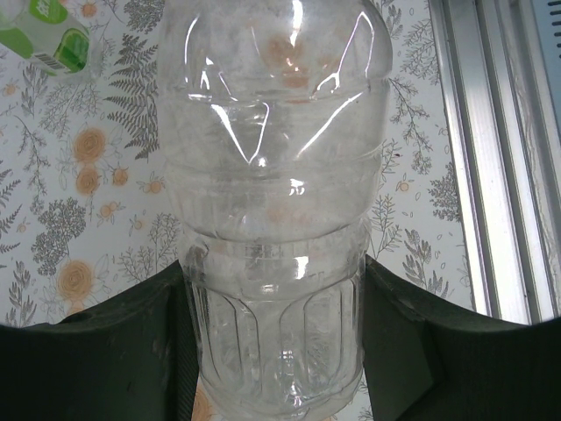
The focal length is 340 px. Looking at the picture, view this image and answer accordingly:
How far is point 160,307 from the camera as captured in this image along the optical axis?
9.1 centimetres

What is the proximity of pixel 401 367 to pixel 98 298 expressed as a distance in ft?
1.11

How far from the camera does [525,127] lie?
0.993 feet

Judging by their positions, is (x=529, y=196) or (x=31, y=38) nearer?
(x=529, y=196)

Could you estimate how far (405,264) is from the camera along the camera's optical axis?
0.30 m

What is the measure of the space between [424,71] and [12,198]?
46.0cm

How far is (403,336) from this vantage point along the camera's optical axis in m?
0.08

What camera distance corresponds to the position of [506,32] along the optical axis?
0.32 m

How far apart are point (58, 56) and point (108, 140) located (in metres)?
0.09

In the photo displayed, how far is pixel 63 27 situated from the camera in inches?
13.21

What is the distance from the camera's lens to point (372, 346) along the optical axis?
0.11m

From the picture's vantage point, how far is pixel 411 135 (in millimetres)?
319

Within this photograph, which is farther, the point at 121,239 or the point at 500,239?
the point at 121,239

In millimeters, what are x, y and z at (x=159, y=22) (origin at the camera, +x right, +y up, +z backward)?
(-134, 216, -390)

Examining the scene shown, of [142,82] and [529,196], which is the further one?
[142,82]

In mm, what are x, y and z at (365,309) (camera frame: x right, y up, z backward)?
(31, -34, -120)

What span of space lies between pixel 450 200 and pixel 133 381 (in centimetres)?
29.8
